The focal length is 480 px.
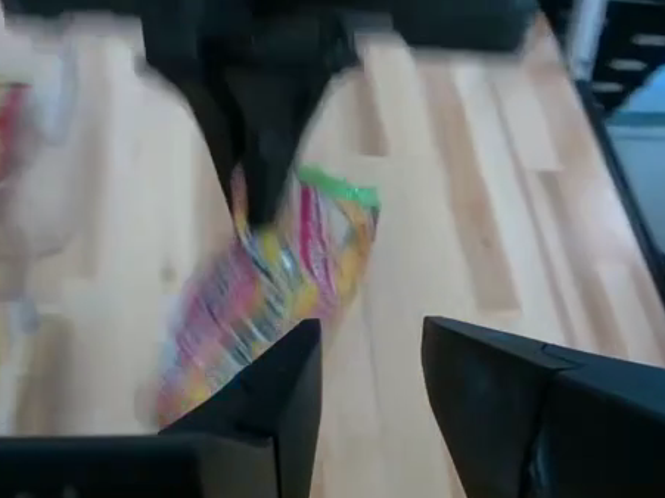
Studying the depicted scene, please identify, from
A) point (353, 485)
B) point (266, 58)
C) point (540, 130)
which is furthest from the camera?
point (540, 130)

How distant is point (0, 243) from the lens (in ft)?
1.109

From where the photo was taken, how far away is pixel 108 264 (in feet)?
1.139

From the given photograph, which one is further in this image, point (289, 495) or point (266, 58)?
point (266, 58)

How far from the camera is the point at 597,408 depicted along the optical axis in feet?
0.175

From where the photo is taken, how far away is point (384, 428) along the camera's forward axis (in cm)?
33.4

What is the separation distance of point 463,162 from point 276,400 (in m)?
0.425

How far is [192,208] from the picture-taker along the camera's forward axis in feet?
1.247

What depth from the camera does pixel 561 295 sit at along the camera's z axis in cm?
41.0

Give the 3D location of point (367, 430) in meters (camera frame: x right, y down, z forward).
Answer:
(0.024, 0.127, 0.331)

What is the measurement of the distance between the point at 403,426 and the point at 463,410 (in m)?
0.277

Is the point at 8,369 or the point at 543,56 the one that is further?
the point at 543,56

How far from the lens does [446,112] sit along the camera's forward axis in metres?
0.483

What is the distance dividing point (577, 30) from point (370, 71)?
9.86 inches

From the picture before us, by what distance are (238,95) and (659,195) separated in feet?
5.878

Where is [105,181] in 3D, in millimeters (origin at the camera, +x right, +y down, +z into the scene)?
(-180, -53, 375)

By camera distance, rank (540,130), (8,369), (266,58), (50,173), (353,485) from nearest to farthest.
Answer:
(266,58)
(8,369)
(353,485)
(50,173)
(540,130)

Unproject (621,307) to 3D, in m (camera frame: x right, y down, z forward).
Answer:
(0.253, 0.051, 0.417)

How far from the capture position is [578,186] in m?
0.473

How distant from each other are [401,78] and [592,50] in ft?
0.778

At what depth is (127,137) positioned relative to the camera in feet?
1.303

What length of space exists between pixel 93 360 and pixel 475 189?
1.135ft

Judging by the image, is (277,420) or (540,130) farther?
(540,130)
